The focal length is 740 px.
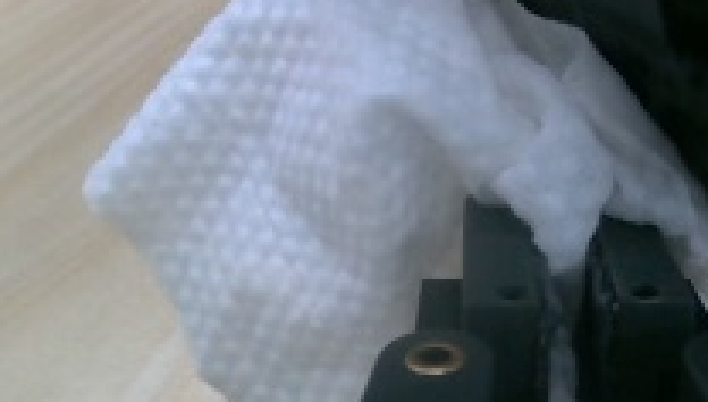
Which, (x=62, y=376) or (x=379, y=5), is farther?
(x=62, y=376)

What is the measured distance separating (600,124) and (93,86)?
0.17 metres

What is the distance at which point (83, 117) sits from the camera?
21.5 centimetres

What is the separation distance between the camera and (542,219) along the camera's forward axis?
8.6cm

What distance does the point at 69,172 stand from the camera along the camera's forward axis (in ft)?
0.67

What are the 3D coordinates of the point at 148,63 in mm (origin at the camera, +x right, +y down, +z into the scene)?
(-59, -41, 232)

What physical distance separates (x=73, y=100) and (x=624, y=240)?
17.7cm

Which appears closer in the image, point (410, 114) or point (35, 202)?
point (410, 114)

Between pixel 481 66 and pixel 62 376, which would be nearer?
pixel 481 66

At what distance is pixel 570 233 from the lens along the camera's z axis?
0.281 feet

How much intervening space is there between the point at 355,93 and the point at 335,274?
2.5 centimetres

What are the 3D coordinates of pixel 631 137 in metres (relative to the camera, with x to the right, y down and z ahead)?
(0.034, -0.008, 0.086)

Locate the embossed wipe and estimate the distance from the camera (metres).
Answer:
(335, 195), 0.096 metres

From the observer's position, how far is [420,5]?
0.305 ft

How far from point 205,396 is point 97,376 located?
0.92 inches

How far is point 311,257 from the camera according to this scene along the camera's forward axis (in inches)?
3.96

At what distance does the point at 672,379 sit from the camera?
0.07 metres

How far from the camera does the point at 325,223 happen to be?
0.323 feet
